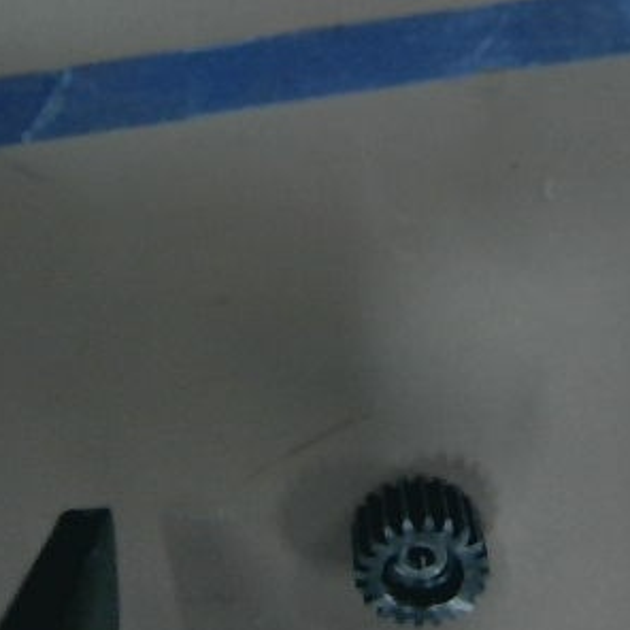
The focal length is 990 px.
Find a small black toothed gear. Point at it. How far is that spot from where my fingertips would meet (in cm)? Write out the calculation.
Where the fingertips would meet: at (410, 526), depth ~ 16.0 cm
Small black toothed gear: at (420, 552), depth ~ 16.1 cm
Ahead = object depth - fingertip depth = 16.1 - 16.0 = 0.1 cm
Right of the fingertips ~ 0.2 cm
Down from the fingertips ~ 0.5 cm
Distance = sqrt(ahead**2 + right**2 + down**2) = sqrt(0.1**2 + 0.2**2 + 0.5**2) = 0.5 cm
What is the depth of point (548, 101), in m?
0.142
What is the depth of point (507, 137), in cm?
14.4
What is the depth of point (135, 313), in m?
0.151
